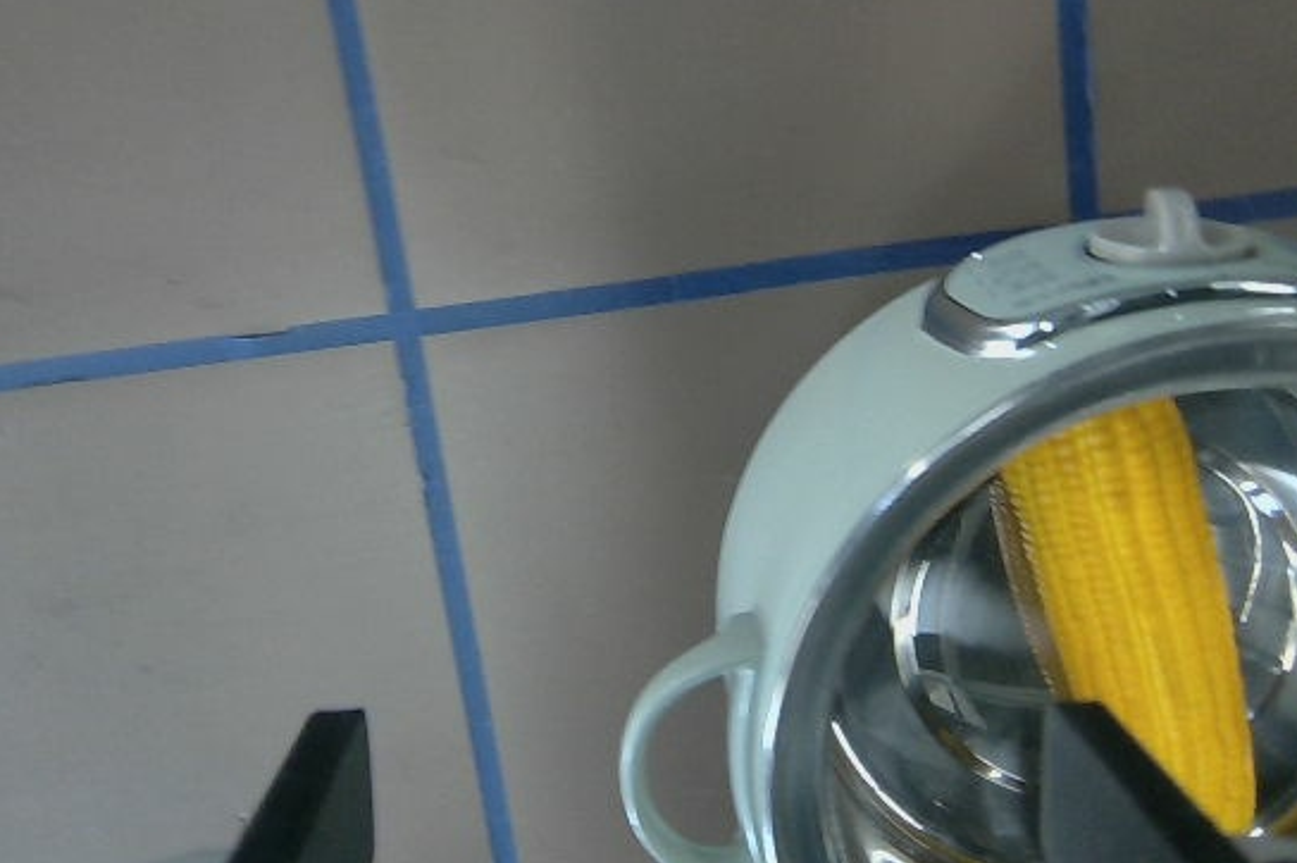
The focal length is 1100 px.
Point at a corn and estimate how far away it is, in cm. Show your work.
Location: (1107, 539)
Edge pixels: (1040, 655), (1228, 609)
Span in the image = √((1228 − 1040)² + (655 − 609)²) = 194 px
Actual span ≈ 5.6 cm
Distance = focal length × actual span ÷ span in the image = 1100 × 5.6 ÷ 194 = 31.8 cm
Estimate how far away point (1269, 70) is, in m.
0.363
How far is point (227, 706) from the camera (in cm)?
43.0
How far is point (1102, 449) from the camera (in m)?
0.295
